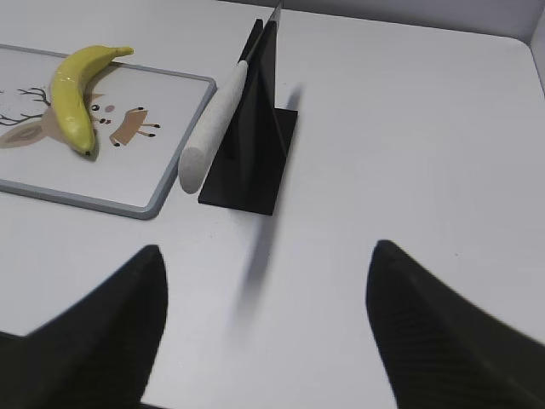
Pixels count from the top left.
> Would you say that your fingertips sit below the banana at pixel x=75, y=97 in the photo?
Yes.
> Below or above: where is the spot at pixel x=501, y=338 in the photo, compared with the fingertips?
Below.
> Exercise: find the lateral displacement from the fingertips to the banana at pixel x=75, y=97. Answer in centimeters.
20.8 cm to the left.
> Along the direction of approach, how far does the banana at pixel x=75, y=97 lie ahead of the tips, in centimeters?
Approximately 37.0 cm.
